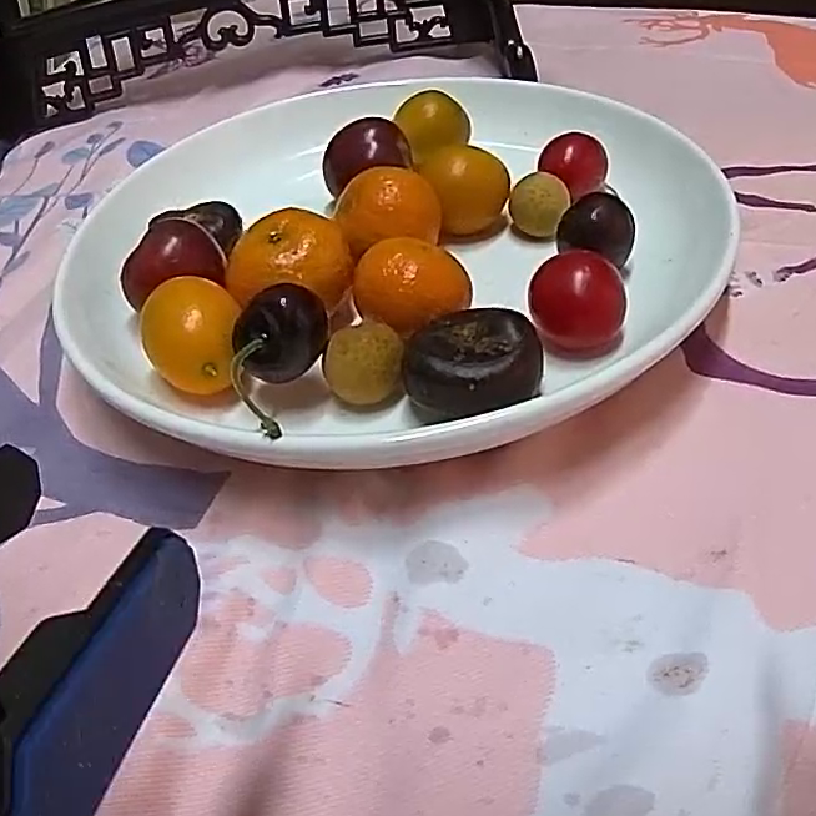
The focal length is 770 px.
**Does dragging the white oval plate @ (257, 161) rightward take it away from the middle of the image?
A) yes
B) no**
B

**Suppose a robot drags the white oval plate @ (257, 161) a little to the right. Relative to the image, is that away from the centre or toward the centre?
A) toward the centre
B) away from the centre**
A

